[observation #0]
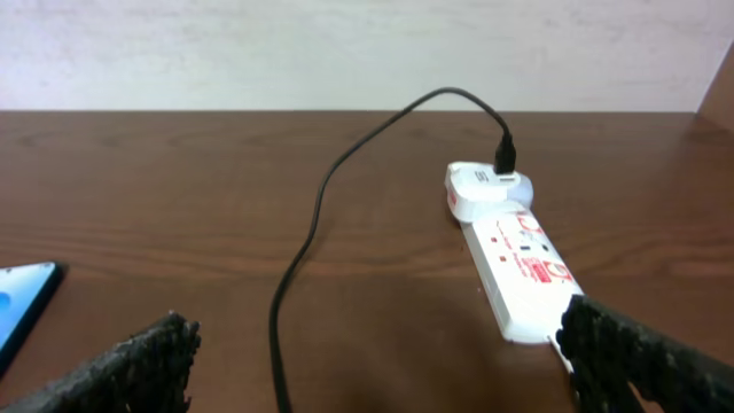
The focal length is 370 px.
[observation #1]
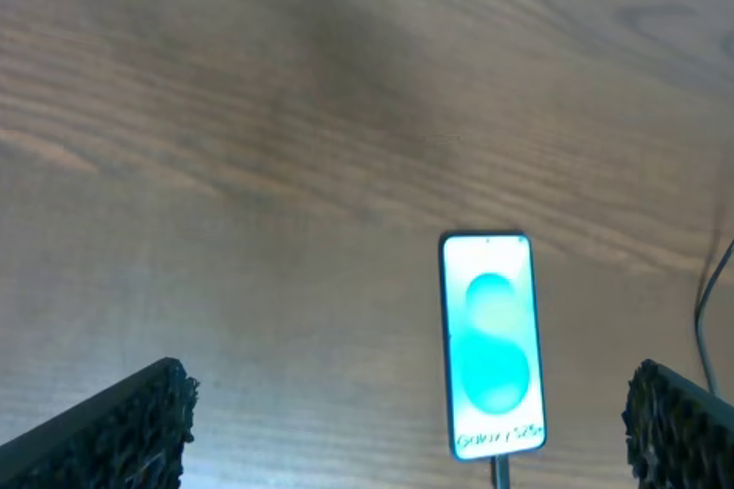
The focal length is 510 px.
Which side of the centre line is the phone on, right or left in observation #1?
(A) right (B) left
A
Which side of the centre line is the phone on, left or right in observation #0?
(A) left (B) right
A
